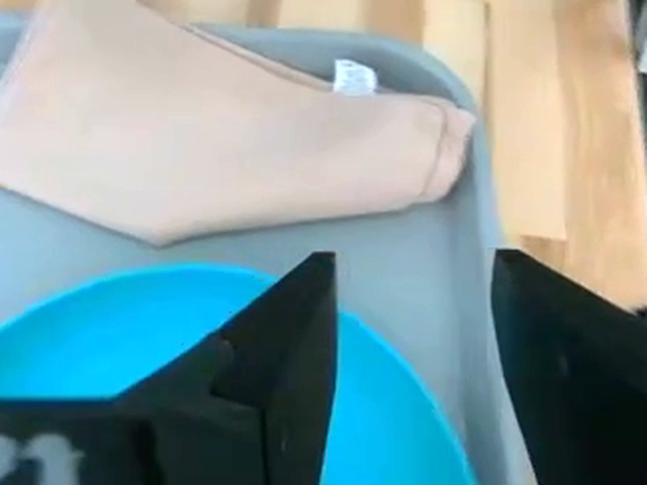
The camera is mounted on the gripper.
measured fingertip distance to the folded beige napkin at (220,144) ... 25.7cm
